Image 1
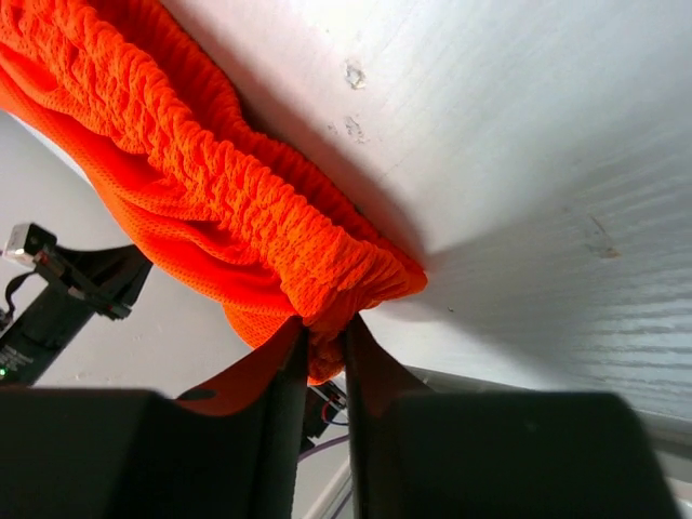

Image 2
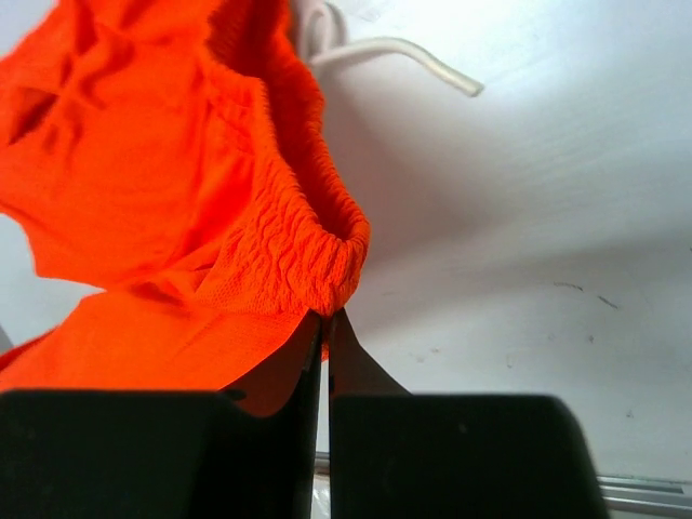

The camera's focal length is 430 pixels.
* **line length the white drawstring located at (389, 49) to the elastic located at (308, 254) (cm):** 14
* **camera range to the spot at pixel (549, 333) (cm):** 26
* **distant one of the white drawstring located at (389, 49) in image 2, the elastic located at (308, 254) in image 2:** white drawstring
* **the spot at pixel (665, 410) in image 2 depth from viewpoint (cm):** 24
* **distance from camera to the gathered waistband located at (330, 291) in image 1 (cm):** 12
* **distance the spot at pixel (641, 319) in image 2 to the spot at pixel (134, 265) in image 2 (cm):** 42
